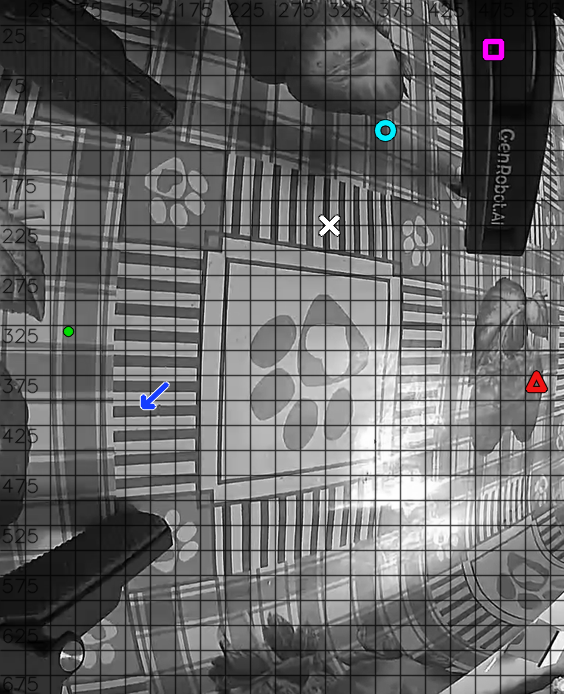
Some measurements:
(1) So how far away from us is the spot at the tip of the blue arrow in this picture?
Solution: 11 cm.
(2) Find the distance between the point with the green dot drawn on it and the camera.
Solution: 10 cm.
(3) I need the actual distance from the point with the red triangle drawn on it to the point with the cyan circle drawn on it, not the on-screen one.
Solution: 15 cm.
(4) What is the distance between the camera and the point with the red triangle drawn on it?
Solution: 21 cm.
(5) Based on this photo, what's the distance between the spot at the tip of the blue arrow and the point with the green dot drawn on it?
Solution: 3 cm.
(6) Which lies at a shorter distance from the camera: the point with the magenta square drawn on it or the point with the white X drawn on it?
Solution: The point with the magenta square drawn on it.
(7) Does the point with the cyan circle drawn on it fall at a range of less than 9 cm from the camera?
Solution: No.
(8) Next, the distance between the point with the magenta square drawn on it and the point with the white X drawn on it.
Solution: 8 cm.
